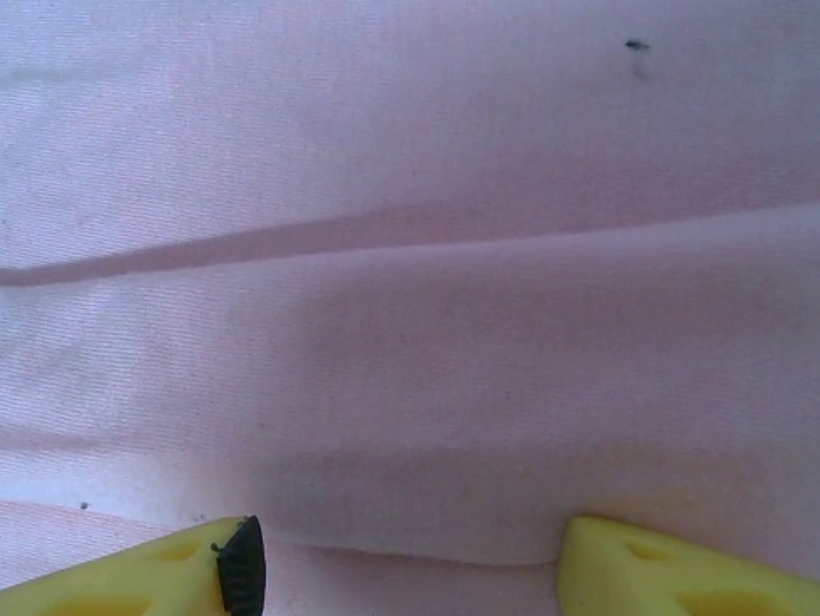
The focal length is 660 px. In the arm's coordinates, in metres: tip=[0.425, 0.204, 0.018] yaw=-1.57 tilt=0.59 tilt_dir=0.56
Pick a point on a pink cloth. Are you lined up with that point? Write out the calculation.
Pink cloth: at (410, 230)
Where the gripper would land: (429, 536)
Offset right in the picture: about -0.003 m
Offset up in the picture: about 0.047 m
Picture right, in the arm's axes = (cos(yaw), sin(yaw)) = (cos(-1.57), sin(-1.57)) = (0.001, -1.000)
Picture up, in the arm's axes = (-sin(yaw), cos(yaw)) = (1.000, 0.001)
Move = offset right * picture right + offset up * picture up = -0.003 * (0.001, -1.000) + 0.047 * (1.000, 0.001) = (0.047, 0.003) m
Target = tip + move = (0.425, 0.204) + (0.047, 0.003) = (0.472, 0.207) m
Distance to move = sqrt(0.047^2 + 0.003^2) = 0.047 m
Lined up (within 0.02 m)? 0.047 >= 0.02, so no
